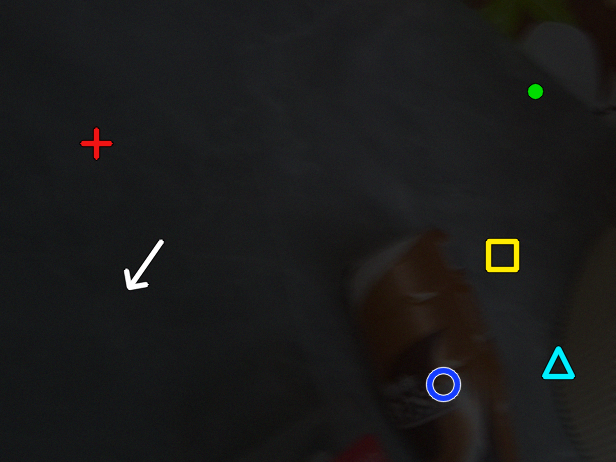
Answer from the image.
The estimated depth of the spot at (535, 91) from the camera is 49 centimetres.
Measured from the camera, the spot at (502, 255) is 37 centimetres away.
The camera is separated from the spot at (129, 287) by 28 centimetres.
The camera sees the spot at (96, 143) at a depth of 31 centimetres.
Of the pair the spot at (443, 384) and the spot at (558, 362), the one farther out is the spot at (558, 362).
